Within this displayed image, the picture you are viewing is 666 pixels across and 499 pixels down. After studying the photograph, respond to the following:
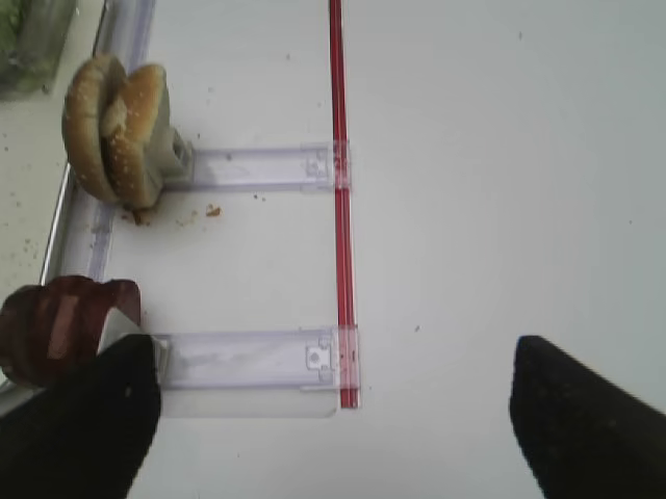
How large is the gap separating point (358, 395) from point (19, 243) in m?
0.249

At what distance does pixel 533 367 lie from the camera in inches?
4.20

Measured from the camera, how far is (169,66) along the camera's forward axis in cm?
41.5

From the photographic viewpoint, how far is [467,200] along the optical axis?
1.178 feet

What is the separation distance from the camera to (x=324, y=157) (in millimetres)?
375

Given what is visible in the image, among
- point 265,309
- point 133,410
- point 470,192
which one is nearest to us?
point 133,410

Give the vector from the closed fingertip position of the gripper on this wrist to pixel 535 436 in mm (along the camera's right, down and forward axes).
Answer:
(42, 9, -12)

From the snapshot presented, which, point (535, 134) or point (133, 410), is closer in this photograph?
point (133, 410)

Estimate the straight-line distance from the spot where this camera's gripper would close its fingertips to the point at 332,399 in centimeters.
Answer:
19.5

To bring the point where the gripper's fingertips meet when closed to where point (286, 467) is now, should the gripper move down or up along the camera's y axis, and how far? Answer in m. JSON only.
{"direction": "down", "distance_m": 0.099}

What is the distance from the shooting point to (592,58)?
1.360 feet

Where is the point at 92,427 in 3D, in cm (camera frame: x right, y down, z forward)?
(-4.3, 3.4, 9.1)

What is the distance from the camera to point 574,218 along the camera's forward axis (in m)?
0.352

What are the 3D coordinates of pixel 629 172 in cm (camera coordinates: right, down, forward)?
(21.0, -4.4, 36.7)

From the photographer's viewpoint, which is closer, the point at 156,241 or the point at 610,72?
the point at 156,241

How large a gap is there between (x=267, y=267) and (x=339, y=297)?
2.06 inches

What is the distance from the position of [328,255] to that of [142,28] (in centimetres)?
26.3

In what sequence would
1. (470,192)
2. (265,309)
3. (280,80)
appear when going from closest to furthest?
(265,309), (470,192), (280,80)

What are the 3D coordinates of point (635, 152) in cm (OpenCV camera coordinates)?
(21.9, -6.0, 37.5)

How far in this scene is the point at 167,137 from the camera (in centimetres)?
32.1

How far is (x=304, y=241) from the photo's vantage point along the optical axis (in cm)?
34.6

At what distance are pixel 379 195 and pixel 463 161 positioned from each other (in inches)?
2.71

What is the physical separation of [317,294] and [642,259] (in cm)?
21.6

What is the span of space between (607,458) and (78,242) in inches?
13.55

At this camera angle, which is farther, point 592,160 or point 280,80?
point 280,80

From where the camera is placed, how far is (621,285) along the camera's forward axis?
0.331 meters

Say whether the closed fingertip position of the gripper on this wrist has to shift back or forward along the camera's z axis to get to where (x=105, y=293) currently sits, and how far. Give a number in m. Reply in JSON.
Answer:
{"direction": "forward", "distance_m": 0.159}
